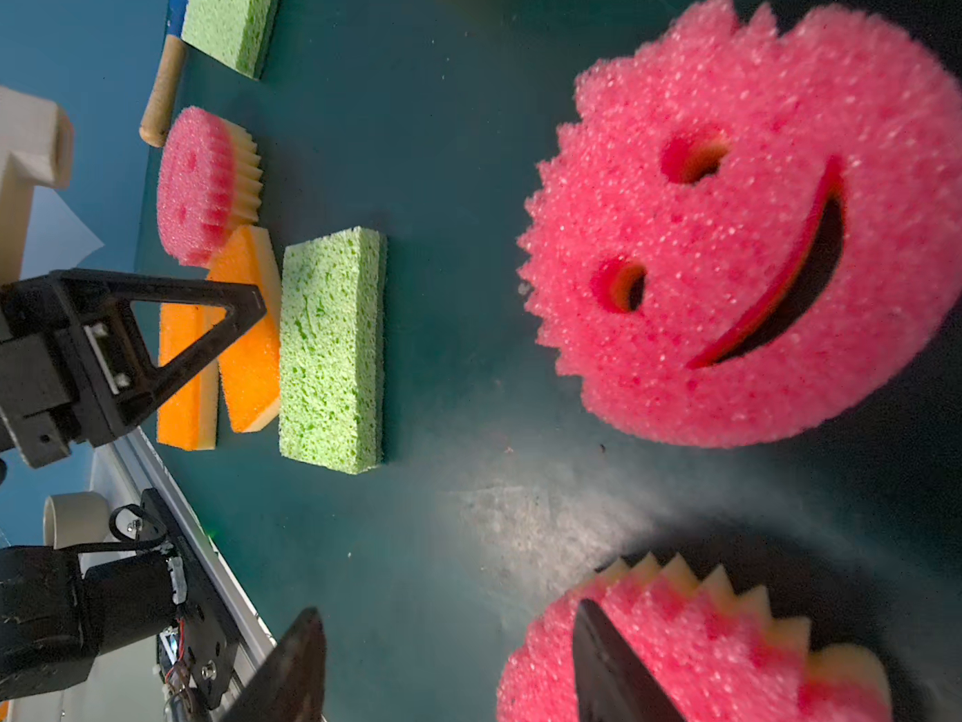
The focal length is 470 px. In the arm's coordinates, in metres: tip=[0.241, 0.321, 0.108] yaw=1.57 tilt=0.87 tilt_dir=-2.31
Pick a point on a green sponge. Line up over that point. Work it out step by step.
Green sponge: at (331, 328)
Going straight down, the gripper lands at: (612, 525)
Error right in the picture ≈ -0.137 m
Error up in the picture ≈ 0.078 m
Picture right, in the arm's axes = (cos(yaw), sin(yaw)) = (cos(1.57), sin(1.57)) = (0.001, 1.000)
Picture up, in the arm's axes = (-sin(yaw), cos(yaw)) = (-1.000, 0.001)
Move = error right · picture right + error up · picture up = -0.137 · (0.001, 1.000) + 0.078 · (-1.000, 0.001) = (-0.078, -0.137) m
Target = tip + move = (0.241, 0.321) + (-0.078, -0.137) = (0.163, 0.184) m
Length of the move = √((-0.078)² + (-0.137)²) = 0.158 m
Lined up already (within 0.02 m)? 0.158 ≥ 0.02, so no
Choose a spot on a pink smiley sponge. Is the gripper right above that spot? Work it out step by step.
Pink smiley sponge: at (787, 711)
Going straight down, the gripper lands at: (612, 525)
Error right in the picture ≈ 0.052 m
Error up in the picture ≈ -0.023 m
Picture right, in the arm's axes = (cos(yaw), sin(yaw)) = (cos(1.57), sin(1.57)) = (0.001, 1.000)
Picture up, in the arm's axes = (-sin(yaw), cos(yaw)) = (-1.000, 0.001)
Move = error right · picture right + error up · picture up = 0.052 · (0.001, 1.000) + (-0.023) · (-1.000, 0.001) = (0.023, 0.052) m
Target = tip + move = (0.241, 0.321) + (0.023, 0.052) = (0.264, 0.373) m
Length of the move = √(0.023² + 0.052²) = 0.057 m
Lined up (within 0.02 m)? 0.057 ≥ 0.02, so no
